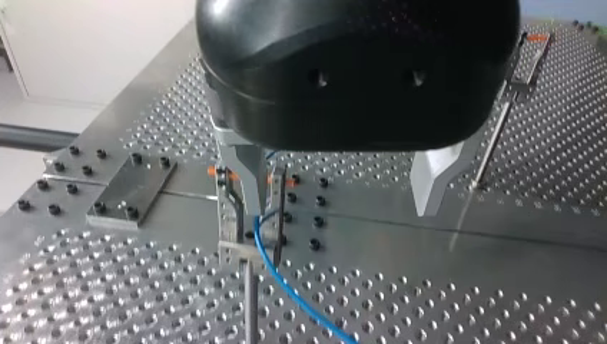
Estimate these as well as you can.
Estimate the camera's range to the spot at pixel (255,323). 10.7 inches
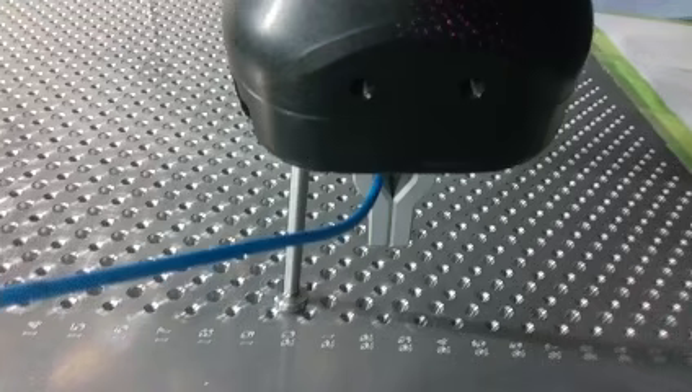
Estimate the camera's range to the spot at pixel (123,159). 13.4 inches
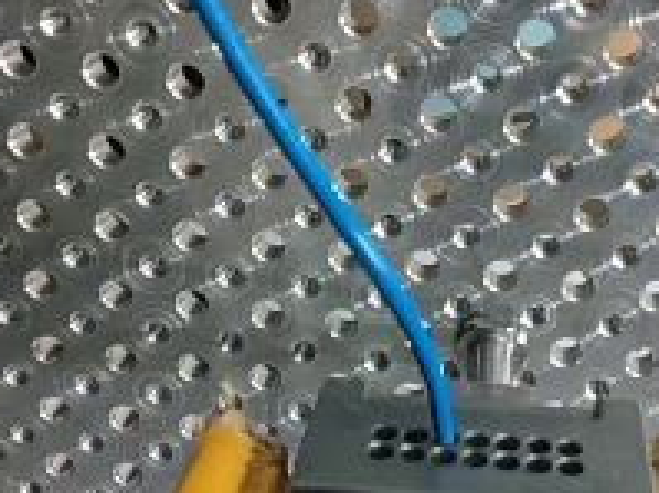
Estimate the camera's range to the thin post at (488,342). 9.9 inches
